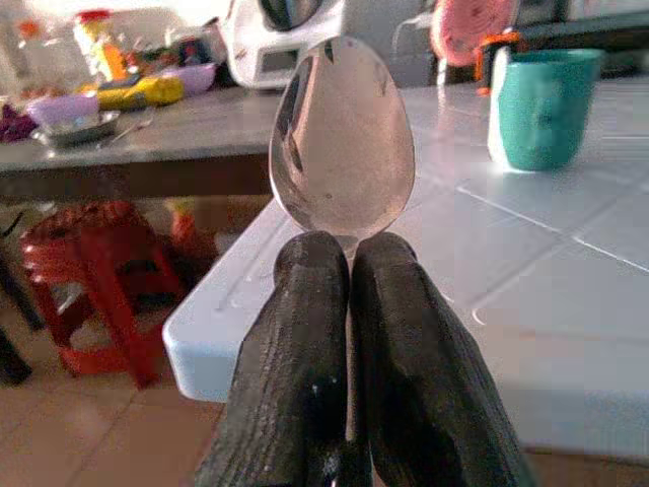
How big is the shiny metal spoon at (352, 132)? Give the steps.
Real size ≈ 5.2 cm
Edge pixels: (300, 224), (388, 72)
Apparent size = √((388 − 300)² + (224 − 72)²) = 176 px
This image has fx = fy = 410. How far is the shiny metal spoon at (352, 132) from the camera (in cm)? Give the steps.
Depth = focal length × real size ÷ apparent size = 410 × 5.2 ÷ 176 = 12.1 cm
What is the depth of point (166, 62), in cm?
114.0
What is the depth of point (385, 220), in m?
0.122
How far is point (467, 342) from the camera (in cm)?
6.5
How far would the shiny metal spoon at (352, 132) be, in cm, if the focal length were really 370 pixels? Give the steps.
Depth = focal length × real size ÷ apparent size = 370 × 5.2 ÷ 176 = 10.9 cm
